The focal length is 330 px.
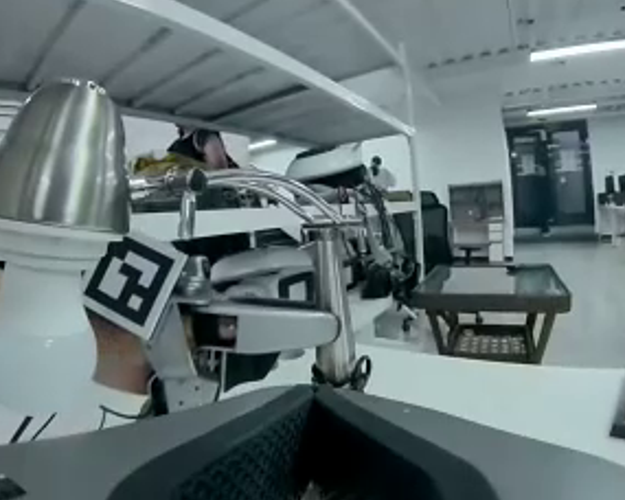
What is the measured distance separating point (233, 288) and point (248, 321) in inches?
33.85

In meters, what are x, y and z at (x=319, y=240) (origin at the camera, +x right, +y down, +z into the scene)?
(0.005, -0.008, 0.262)

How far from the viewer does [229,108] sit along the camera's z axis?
3.847 ft

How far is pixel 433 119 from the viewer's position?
4.60 m

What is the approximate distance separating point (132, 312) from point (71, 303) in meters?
0.11

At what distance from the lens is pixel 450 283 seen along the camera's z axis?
4.673 feet

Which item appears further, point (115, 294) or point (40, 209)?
point (115, 294)

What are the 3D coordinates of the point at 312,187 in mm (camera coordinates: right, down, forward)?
(0, -220, 1145)

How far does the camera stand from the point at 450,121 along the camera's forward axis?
450.1 cm

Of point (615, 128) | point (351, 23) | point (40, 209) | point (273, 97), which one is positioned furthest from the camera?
point (615, 128)

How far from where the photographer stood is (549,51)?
8.174 ft

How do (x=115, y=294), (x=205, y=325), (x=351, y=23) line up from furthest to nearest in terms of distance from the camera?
(x=351, y=23) > (x=205, y=325) > (x=115, y=294)

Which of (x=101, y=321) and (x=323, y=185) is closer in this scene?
(x=101, y=321)

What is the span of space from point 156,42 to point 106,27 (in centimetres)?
12.4

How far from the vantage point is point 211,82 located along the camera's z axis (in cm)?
90.5

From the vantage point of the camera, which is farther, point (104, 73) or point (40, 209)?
point (104, 73)

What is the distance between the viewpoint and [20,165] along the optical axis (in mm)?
85

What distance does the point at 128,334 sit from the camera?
0.710 ft

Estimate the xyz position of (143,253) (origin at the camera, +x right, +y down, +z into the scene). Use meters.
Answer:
(-0.118, 0.004, 0.218)

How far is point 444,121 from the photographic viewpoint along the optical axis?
4539mm

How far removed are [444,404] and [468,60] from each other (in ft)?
14.77

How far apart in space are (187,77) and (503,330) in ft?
5.93

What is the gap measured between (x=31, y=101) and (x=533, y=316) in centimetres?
188.5
